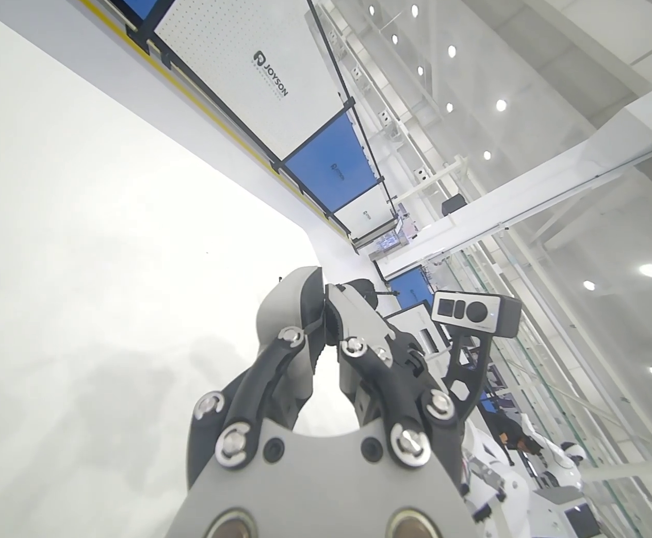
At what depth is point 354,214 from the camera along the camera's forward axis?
3.744 m

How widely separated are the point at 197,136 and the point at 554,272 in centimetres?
509.1

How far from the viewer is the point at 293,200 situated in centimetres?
262.6

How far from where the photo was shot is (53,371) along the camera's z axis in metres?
0.152

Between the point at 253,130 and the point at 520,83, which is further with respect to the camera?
the point at 520,83

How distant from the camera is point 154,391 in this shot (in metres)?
0.201

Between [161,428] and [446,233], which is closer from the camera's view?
[161,428]

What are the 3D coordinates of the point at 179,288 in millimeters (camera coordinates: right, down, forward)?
(-176, 24, 276)

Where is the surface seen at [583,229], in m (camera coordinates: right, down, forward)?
(3.279, -0.508, 2.986)

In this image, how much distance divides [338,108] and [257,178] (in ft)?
3.173

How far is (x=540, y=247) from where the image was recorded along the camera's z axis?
3856 mm

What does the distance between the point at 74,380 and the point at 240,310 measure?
0.201 metres

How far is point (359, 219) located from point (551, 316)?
354.3 cm

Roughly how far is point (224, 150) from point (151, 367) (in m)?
1.930

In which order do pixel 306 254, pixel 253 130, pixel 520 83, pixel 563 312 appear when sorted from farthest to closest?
1. pixel 563 312
2. pixel 520 83
3. pixel 253 130
4. pixel 306 254

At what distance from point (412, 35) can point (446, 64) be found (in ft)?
2.961

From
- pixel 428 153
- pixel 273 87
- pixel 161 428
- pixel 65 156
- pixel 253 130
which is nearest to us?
pixel 161 428

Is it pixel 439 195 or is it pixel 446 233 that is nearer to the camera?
pixel 446 233

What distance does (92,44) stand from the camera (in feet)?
3.720

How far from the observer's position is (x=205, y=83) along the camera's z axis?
1691 mm

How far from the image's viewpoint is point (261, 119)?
2.048 meters

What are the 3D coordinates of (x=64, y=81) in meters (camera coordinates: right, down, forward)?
(-0.304, -0.219, 0.261)

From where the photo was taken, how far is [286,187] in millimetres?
2587
